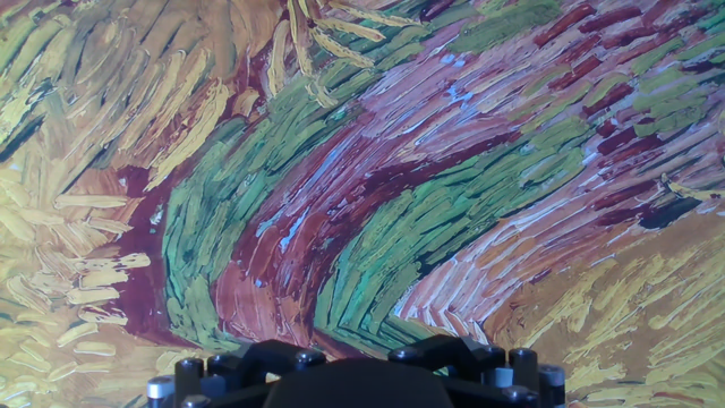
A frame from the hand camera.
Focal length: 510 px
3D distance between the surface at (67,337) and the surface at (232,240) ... 6.0 inches
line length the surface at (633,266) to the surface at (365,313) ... 8.8 inches
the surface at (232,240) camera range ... 16.4 inches
